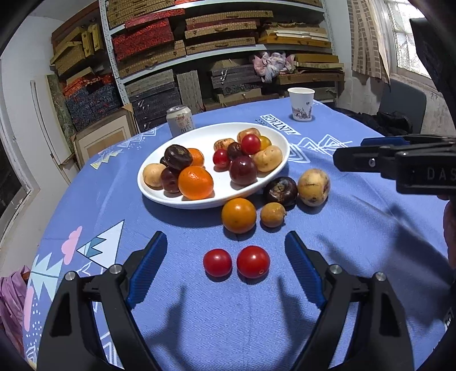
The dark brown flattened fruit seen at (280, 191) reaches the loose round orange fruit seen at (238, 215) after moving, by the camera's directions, 5.4 centimeters to the left, 2.4 centimeters down and 3.3 centimeters back.
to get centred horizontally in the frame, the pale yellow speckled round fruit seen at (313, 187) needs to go left.
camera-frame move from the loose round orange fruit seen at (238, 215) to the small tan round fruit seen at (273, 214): 3.7 centimeters to the right, 0.0 centimeters up and 0.4 centimeters forward
